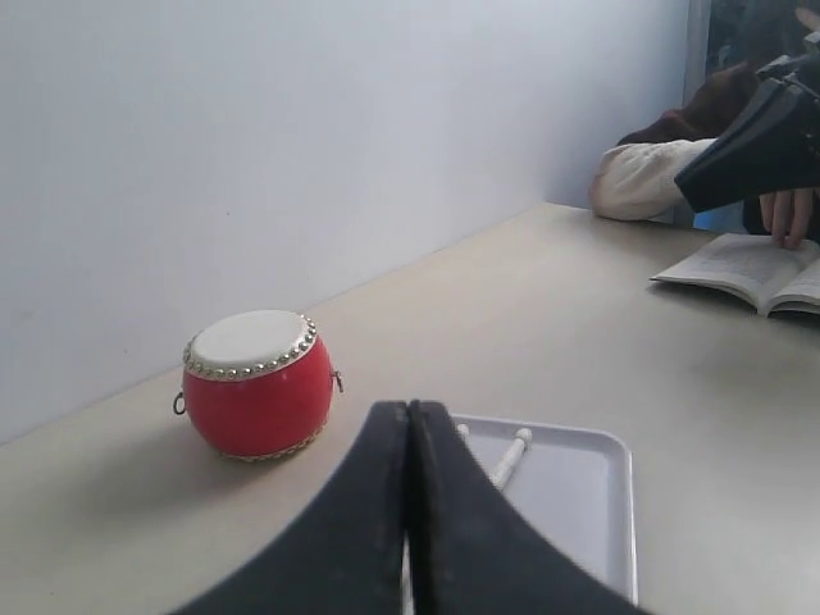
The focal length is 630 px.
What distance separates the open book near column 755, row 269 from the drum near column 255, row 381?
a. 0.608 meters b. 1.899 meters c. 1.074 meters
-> a
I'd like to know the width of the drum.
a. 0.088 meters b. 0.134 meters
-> b
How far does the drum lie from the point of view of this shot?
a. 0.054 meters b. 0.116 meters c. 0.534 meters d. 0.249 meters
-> c
